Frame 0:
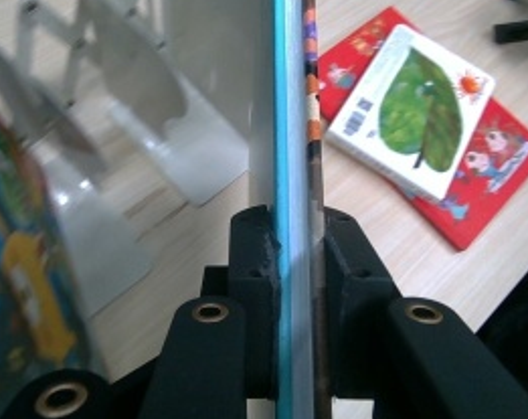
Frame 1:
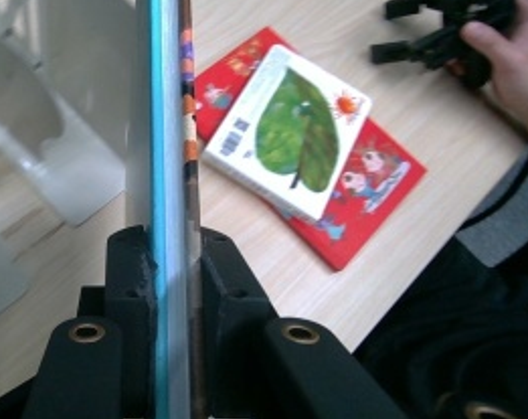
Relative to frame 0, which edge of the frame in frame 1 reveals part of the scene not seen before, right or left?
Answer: Right.
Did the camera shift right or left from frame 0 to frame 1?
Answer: Right.
